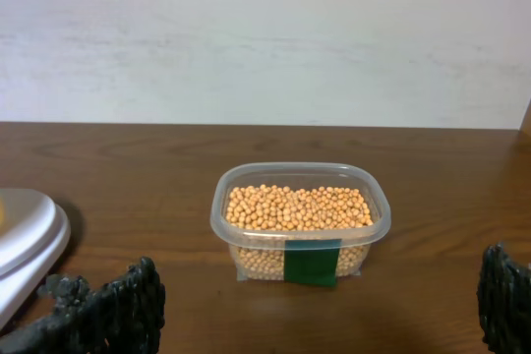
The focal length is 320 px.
[request] Check whether the white scale at (x=33, y=219) lies right of the TCP. True or false?
[reply] False.
[request] What's the remaining forward stroke to the white scale at (x=33, y=219)? Answer in centimetres. Just the number.
[reply] 17.7
